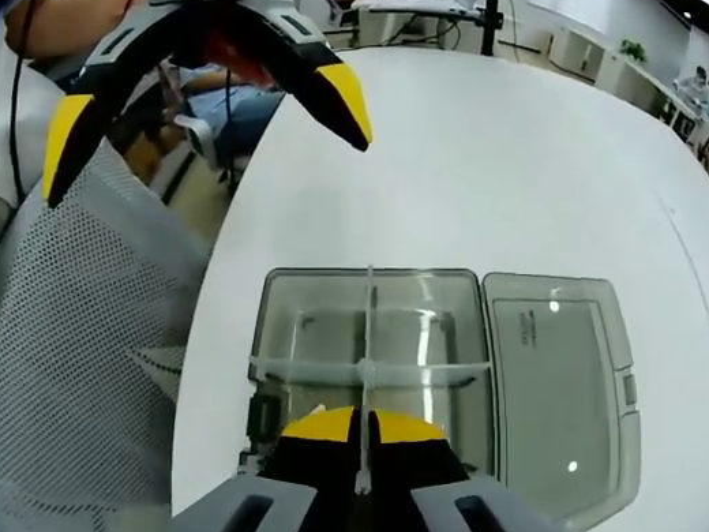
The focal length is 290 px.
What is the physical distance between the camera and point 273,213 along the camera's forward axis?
24.4cm

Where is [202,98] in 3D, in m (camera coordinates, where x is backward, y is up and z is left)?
(-0.759, 0.571, 0.516)

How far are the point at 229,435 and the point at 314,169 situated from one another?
0.240 meters

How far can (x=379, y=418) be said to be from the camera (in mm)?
99

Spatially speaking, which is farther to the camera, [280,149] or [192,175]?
[192,175]

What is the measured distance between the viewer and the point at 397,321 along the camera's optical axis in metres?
0.180

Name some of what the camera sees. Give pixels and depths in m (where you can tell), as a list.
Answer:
- thin clear divider [366, 322]
- lid [561, 382]: 0.126 m
- open box [303, 322]: 0.185 m

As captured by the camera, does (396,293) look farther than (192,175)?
No

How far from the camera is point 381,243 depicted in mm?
216

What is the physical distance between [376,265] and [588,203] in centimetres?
24.3

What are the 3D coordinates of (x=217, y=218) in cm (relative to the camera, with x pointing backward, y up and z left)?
(-130.1, 23.8, 67.6)

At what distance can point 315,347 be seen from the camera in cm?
17.5

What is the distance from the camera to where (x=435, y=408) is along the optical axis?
14.8 centimetres

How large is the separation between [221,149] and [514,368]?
99.1 cm

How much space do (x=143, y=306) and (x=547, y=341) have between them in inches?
11.03

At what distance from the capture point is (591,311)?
0.473 feet

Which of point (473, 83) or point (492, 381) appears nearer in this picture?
point (492, 381)

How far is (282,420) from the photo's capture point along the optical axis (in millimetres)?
145
